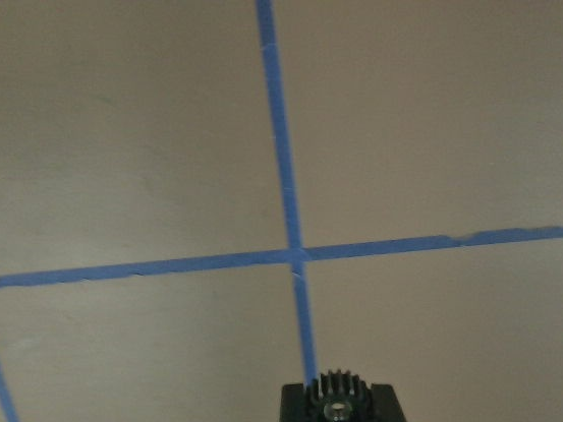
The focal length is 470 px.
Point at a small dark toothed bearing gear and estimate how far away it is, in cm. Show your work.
Pixel: (339, 407)
Opposite edges: (306, 410), (371, 405)
Size in pixels = √((371 - 306)² + (410 - 405)²) = 65 px
Actual size ≈ 1.9 cm
Depth = focal length · actual size / size in pixels = 470 · 1.9 / 65 = 13.7 cm
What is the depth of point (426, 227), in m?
0.328
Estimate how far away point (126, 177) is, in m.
0.317
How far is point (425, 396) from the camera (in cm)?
36.7
